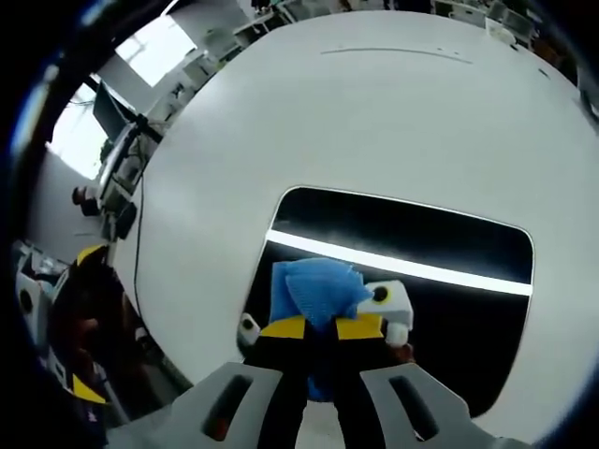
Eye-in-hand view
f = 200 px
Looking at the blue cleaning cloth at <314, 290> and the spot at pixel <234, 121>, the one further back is the spot at pixel <234, 121>.
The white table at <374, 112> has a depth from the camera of 0.181 metres.
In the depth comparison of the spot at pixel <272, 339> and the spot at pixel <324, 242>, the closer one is the spot at pixel <272, 339>.
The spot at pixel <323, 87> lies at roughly 0.228 metres from the camera.
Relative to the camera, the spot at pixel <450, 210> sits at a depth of 0.122 metres.
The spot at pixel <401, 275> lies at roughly 0.121 metres from the camera.
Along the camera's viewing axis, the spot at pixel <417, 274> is 0.118 metres out.
